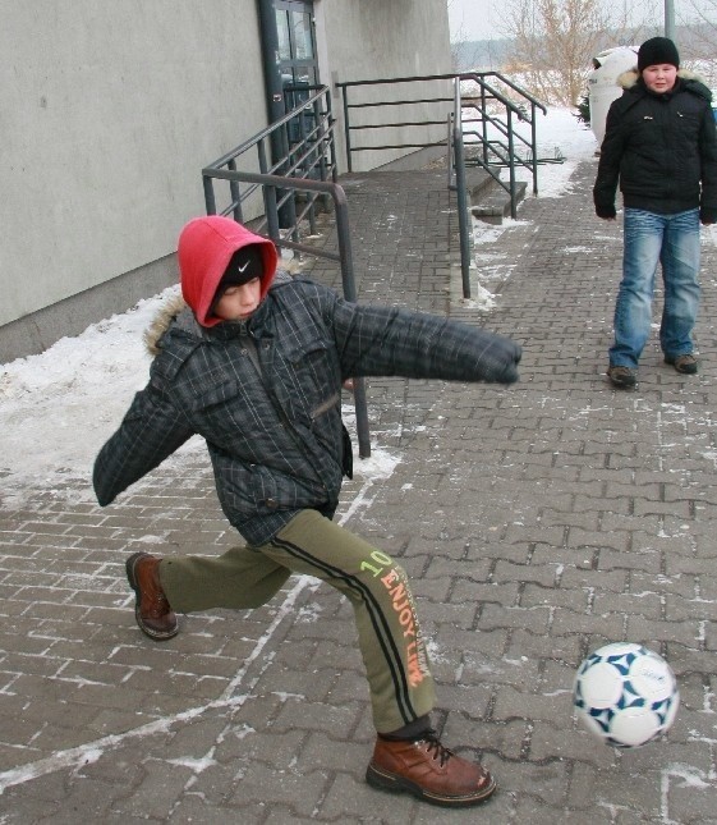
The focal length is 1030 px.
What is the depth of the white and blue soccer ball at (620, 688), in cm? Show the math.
Edge pixels: (573, 694), (679, 694)
Physical size ≈ 28.3 cm
Size in pixels = 679 − 573 = 106 px
Distance = focal length × physical size ÷ size in pixels = 1030 × 28.3 ÷ 106 = 275.0 cm
